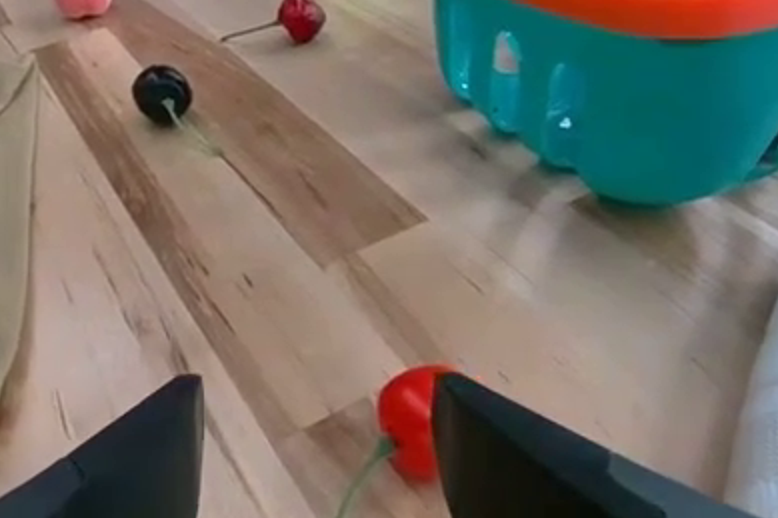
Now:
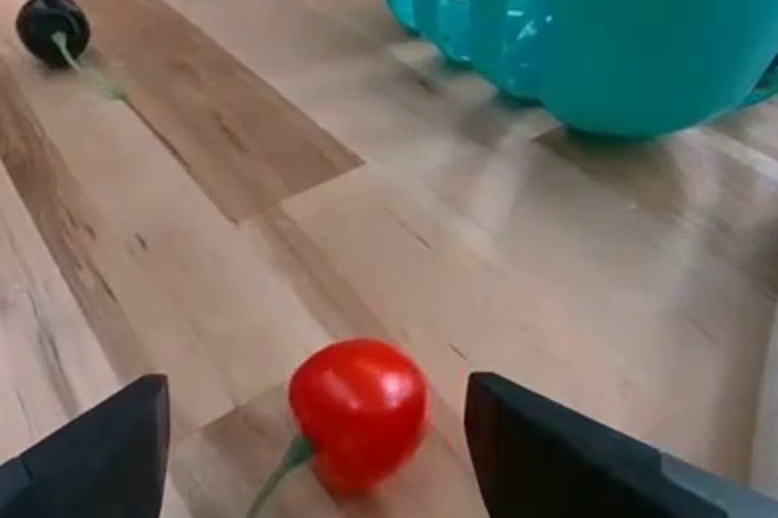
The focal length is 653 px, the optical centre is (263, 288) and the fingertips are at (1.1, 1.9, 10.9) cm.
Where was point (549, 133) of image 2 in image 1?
[582, 197]
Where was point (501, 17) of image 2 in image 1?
[544, 101]
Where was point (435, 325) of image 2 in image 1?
[486, 355]
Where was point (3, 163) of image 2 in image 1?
[126, 208]
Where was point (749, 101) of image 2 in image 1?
[753, 175]
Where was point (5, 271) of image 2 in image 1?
[138, 300]
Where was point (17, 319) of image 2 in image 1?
[153, 340]
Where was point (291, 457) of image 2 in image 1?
[378, 451]
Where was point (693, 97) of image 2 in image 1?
[699, 173]
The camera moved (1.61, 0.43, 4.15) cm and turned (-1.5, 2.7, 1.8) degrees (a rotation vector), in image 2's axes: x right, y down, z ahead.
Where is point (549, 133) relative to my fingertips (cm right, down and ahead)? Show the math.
In image 1: (582, 197)
Lens distortion: small
With the camera's turn undone = (582, 197) rotated by (1.5, -2.7, -1.8) degrees = (543, 172)
Parallax in y = 172 - 133 = 39 px
Pixels from centre = 172 - 288 = -116 px
Depth = (focal length × move down - pixels from centre × move ahead) / parallax = (653 × 0.43 - (-116) × 4.15) / 39 = (280.79 - (-481.4)) / 39 = 762.19 / 39 = 19.5 cm
Right of the camera = (x - centre x) × depth / focal length = (549 - 263) × 19.5 / 653 = 8.5 cm
Down from the camera = (y - centre y) × depth / focal length = (133 - 288) × 19.5 / 653 = -4.6 cm
Offset = (right, down, depth) - fingertips = (8.5, -4.6, 19.5) - (1.1, 1.9, 10.9) = (7.4, -6.5, 8.6) cm
If I closed now, would that point be between the fingertips? no
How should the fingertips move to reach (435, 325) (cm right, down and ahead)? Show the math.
In image 1: (486, 355)
Lens distortion: small, but the shift is too small to rely on once the turn is undone
Estimated depth ≈ 14.3 cm
Right of the camera = (x - centre x) × depth / focal length = (435 - 263) × 14.3 / 653 = 3.8 cm
Down from the camera = (y - centre y) × depth / focal length = (325 - 288) × 14.3 / 653 = 0.8 cm
Offset = (right, down, depth) - fingertips = (3.8, 0.8, 14.3) - (1.1, 1.9, 10.9) = (2.7, -1.1, 3.4) cm
If I closed now, would that point be between the fingertips? no
